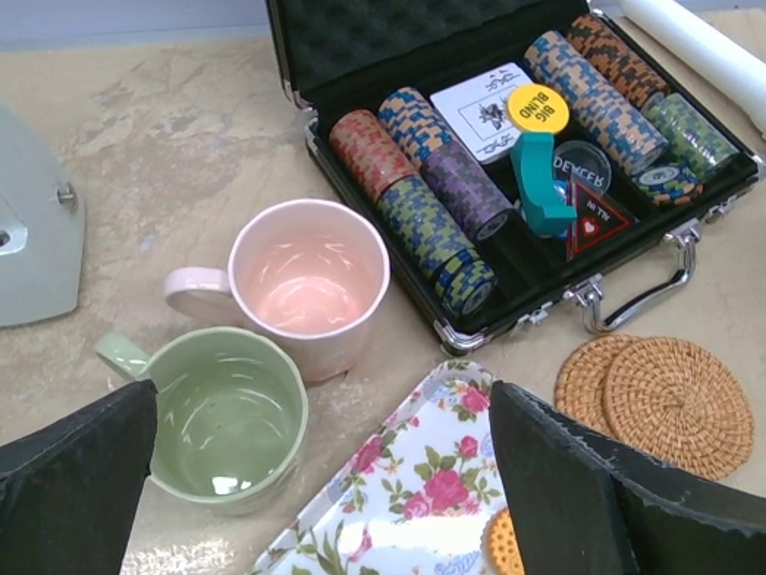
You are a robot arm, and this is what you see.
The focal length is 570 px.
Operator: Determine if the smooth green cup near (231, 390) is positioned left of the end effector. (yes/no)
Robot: Yes.
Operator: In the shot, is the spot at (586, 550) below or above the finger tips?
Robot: Below.
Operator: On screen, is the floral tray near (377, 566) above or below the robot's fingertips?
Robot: Below.
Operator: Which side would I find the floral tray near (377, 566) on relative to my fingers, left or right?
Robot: Right.
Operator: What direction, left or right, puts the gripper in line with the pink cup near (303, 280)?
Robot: Left.
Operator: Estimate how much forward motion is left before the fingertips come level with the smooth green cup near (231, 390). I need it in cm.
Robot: 11.4 cm.
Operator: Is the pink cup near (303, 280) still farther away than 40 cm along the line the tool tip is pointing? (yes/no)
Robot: No.
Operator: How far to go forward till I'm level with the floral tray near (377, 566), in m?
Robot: 0.023 m.
